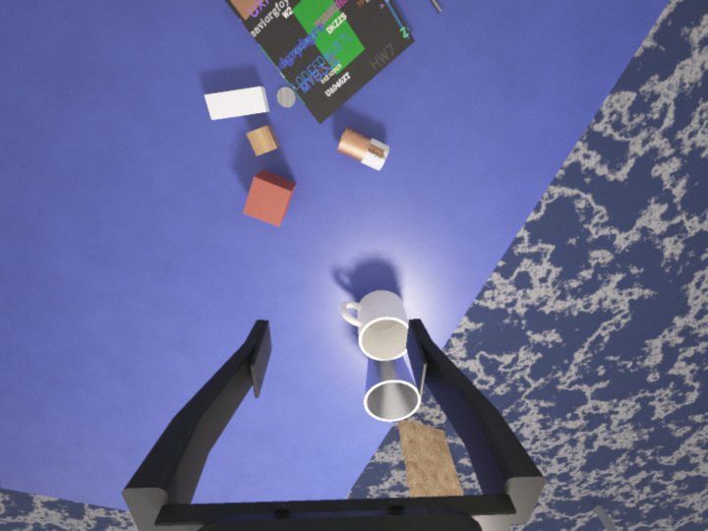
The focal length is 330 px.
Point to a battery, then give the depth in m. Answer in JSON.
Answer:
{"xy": [363, 147], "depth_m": 0.418}

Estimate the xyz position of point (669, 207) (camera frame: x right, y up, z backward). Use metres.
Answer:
(1.328, 0.242, -1.404)

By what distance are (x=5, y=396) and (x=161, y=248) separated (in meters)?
0.47

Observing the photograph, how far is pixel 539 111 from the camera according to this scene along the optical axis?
43.6 cm

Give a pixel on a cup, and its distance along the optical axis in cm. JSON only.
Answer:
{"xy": [392, 393], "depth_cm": 56.8}

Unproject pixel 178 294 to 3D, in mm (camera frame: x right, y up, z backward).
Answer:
(-284, -47, -539)

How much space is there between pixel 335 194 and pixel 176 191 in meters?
0.22

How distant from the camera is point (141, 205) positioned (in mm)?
474

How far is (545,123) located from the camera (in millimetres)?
442

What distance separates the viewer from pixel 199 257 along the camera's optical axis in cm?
51.1

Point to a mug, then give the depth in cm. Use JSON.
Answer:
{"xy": [381, 332], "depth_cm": 56.9}

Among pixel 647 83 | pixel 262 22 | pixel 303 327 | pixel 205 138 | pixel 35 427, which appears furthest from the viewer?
pixel 647 83

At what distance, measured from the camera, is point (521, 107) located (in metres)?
0.43

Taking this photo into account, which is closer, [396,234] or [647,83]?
[396,234]

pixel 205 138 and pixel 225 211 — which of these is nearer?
pixel 205 138

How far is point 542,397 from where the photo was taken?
1.87m

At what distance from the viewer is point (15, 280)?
1.706ft

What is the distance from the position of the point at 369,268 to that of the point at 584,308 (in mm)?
1554

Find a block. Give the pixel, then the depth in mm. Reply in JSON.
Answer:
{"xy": [269, 198], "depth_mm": 424}

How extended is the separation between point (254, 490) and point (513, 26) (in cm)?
97.8

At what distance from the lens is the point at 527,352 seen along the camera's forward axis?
1725mm

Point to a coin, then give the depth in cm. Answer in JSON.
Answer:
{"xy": [286, 96], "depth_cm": 41.8}
